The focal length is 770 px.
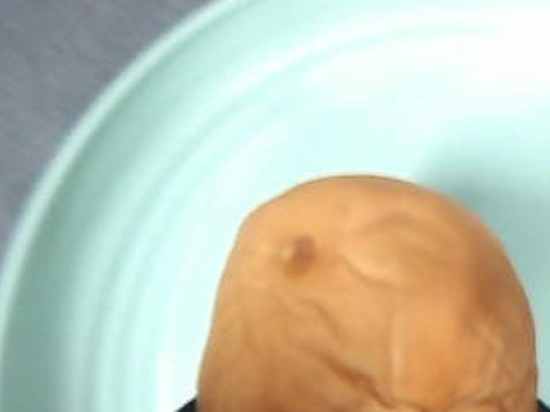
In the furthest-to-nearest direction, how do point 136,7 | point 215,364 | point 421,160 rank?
point 136,7
point 421,160
point 215,364

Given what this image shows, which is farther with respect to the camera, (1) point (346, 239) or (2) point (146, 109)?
(2) point (146, 109)

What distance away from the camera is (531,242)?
17.4 cm

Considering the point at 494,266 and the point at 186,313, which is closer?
the point at 494,266

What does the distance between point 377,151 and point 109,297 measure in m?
0.073

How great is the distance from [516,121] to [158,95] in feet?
0.279

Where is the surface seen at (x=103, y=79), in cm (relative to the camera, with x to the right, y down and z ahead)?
(-4.6, -3.4, 21.9)

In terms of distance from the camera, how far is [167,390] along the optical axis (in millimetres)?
187

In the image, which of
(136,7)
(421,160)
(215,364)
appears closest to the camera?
(215,364)

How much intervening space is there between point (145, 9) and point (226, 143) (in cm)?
5.3

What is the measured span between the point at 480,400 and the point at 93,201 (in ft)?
0.388

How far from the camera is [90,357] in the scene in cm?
18.8

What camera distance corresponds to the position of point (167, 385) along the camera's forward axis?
0.613ft

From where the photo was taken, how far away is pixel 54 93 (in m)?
0.222

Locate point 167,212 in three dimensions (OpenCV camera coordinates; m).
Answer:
(-0.026, 0.002, 0.193)

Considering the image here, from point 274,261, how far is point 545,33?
0.343ft

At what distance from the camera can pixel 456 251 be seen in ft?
0.348

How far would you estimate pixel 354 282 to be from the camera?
0.337 ft

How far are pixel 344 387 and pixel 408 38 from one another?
0.372 feet

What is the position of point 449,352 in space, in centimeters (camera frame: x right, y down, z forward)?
(2.2, 1.9, 9.7)

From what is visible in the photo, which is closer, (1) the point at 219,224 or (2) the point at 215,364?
(2) the point at 215,364

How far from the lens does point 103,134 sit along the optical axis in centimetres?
18.7

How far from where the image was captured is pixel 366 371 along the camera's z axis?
0.316ft
